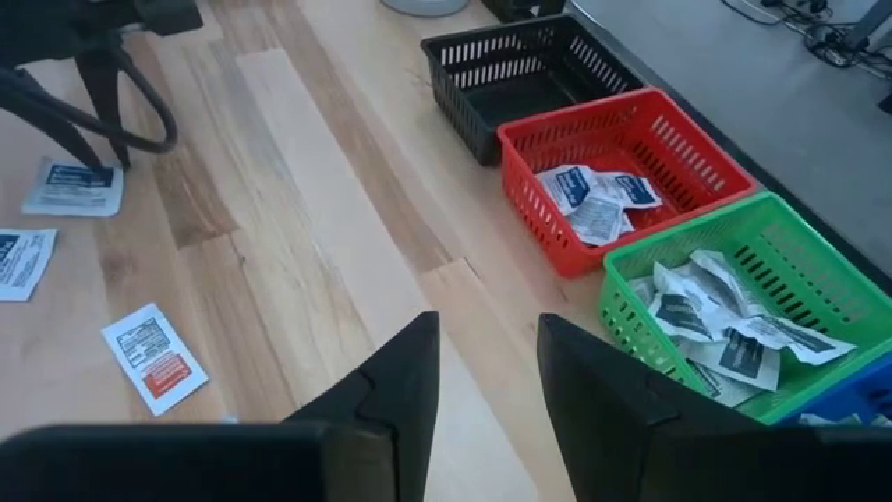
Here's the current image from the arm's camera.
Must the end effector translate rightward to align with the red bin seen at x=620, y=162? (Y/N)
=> Y.
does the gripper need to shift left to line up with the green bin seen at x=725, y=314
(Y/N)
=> N.
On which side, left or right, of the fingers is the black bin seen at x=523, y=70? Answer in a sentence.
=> The lateral correction needed for the black bin seen at x=523, y=70 is to the right.
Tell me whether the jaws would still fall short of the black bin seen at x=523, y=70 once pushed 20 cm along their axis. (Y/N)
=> Y.
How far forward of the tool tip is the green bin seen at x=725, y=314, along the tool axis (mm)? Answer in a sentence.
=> Measured along the approach axis, the fingertips are short of the green bin seen at x=725, y=314 by 160 mm.
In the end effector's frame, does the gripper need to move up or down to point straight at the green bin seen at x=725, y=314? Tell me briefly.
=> Go down.
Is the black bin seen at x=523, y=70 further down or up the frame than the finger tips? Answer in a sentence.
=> The black bin seen at x=523, y=70 is further up in the frame.
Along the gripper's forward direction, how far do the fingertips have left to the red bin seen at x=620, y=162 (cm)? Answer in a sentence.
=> Measured along the approach axis, the fingertips are short of the red bin seen at x=620, y=162 by 29.4 cm.
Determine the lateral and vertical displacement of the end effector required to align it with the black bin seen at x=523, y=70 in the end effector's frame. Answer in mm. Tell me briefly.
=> You'd move 61 mm right and 66 mm up.
